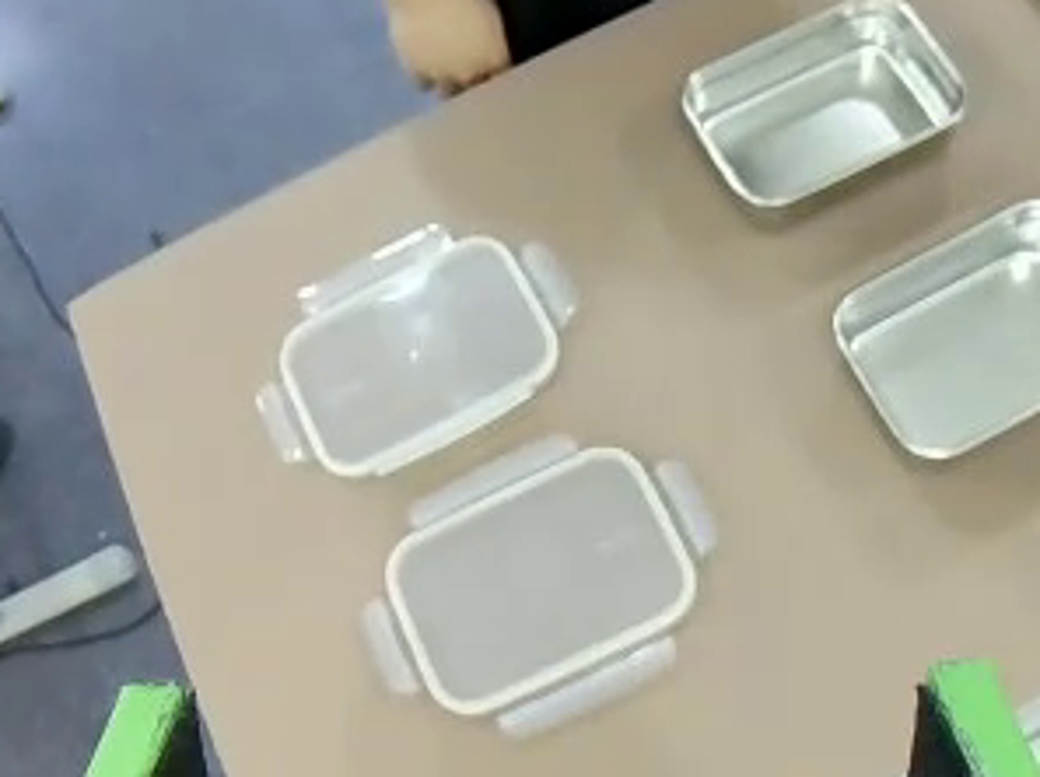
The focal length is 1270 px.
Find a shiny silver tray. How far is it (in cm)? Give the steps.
Location: (856, 89)
Endpoints: (709, 156), (936, 46)
Size in the image = √((936 − 709)² + (156 − 46)²) = 252 px
Actual size ≈ 18.9 cm
Depth = focal length × actual size / size in the image = 1270 × 18.9 / 252 = 95.2 cm
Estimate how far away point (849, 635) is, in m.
0.774
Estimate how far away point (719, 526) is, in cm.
81.4
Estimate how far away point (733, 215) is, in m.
0.901
